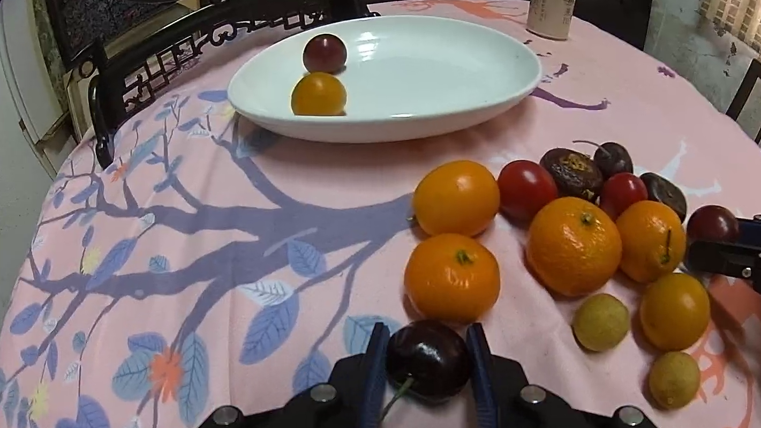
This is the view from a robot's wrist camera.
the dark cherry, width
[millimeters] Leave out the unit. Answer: 30
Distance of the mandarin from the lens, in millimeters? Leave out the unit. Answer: 117
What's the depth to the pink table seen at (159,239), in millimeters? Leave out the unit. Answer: 155
